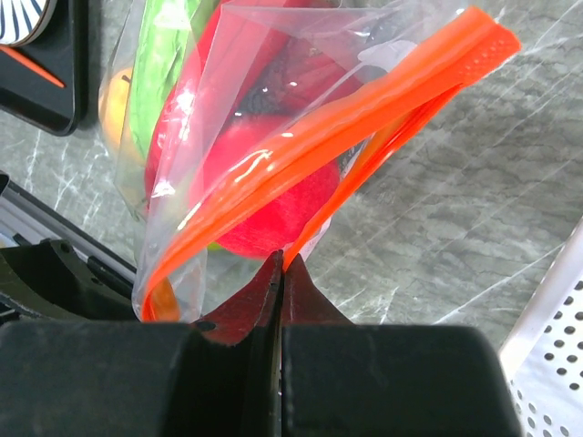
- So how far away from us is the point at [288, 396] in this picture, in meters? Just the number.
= 0.030
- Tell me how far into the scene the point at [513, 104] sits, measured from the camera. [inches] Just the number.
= 8.1
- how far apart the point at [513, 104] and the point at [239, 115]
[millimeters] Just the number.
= 162
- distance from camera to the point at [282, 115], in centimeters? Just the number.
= 15.5
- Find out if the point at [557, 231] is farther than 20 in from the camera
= No.
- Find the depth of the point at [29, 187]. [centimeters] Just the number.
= 46.9
